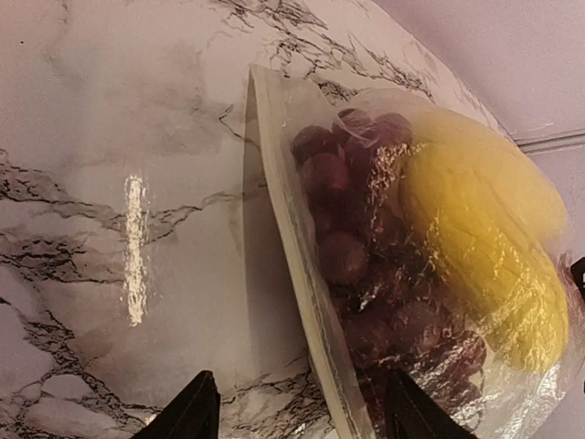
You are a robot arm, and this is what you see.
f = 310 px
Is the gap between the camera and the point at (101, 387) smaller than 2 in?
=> no
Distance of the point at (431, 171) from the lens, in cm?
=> It's 11.8 cm away.
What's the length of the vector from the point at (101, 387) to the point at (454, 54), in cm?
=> Around 44.6 cm, point to point.
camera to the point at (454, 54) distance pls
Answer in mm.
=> It's about 313 mm away.
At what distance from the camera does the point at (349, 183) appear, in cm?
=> 11.6 cm or so.
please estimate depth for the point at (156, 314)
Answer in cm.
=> Estimated at 10.4 cm.
